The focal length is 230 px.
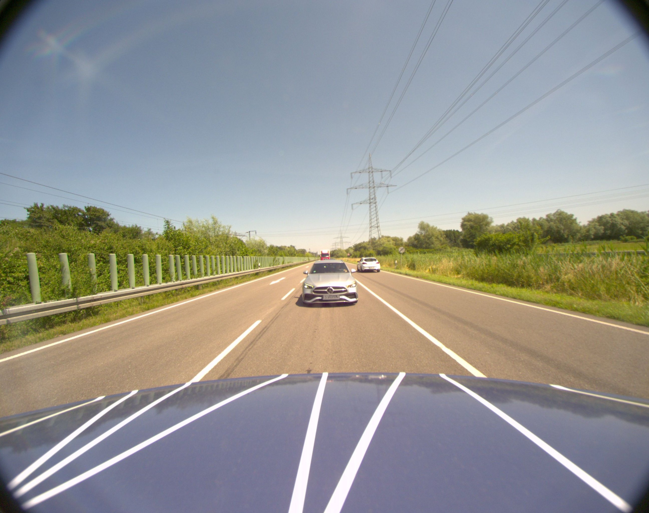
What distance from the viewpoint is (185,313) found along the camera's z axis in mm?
7560

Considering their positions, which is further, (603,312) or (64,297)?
(64,297)

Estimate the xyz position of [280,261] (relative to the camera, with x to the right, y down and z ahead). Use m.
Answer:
(-6.72, 0.37, 34.01)

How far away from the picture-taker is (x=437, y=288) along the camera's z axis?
11.1 metres

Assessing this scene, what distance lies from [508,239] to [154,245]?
27345 mm

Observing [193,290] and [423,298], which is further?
[193,290]

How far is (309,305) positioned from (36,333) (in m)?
6.65

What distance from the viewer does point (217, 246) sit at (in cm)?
2143

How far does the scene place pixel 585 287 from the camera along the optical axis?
24.1 feet

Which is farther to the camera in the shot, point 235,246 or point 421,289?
point 235,246

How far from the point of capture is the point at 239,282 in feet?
55.6

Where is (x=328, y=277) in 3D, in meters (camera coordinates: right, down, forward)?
(0.11, 0.65, 8.23)

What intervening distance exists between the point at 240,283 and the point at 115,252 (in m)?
6.99

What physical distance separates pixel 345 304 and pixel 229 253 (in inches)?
703

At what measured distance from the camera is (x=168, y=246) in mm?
13810

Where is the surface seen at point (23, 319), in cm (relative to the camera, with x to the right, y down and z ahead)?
(-662, 132, 499)

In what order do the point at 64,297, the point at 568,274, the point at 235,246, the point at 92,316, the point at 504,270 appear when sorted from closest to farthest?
the point at 64,297 < the point at 92,316 < the point at 568,274 < the point at 504,270 < the point at 235,246

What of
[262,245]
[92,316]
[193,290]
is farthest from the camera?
[262,245]

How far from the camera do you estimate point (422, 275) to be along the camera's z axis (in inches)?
651

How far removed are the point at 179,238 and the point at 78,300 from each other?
30.8ft

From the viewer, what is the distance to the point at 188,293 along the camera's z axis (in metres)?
11.5

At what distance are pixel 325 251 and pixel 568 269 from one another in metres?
53.5

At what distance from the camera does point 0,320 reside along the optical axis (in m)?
4.59
